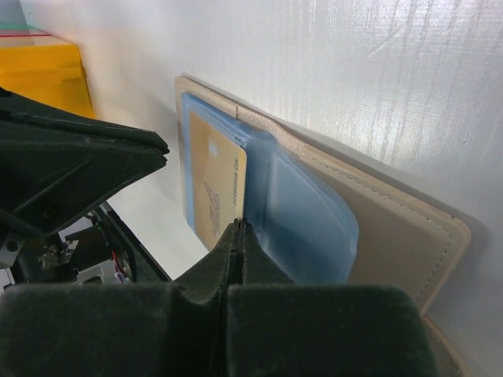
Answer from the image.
Which horizontal direction in the frame should the gripper slide to line up with the card holder near (x=304, y=224)?
Answer: Right.
one word, left or right: which side of the card holder near (x=304, y=224) is the gold card near (x=218, y=161) on in the picture?
Answer: Left.
For moving the gold card near (x=218, y=161) to the card holder near (x=304, y=224), state the direction in the image: up or down.
Answer: Down.
